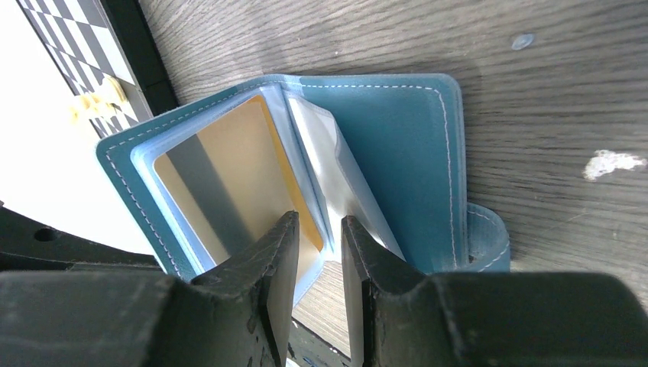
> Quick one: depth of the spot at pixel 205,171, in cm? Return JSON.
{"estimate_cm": 12.2}
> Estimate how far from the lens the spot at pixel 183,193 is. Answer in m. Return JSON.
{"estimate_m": 0.116}
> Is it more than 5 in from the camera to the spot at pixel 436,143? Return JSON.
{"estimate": false}
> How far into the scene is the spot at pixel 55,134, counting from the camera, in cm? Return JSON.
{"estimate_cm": 50.3}
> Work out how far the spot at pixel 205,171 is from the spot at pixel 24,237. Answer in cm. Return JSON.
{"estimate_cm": 8.6}
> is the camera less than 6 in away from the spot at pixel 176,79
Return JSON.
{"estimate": false}
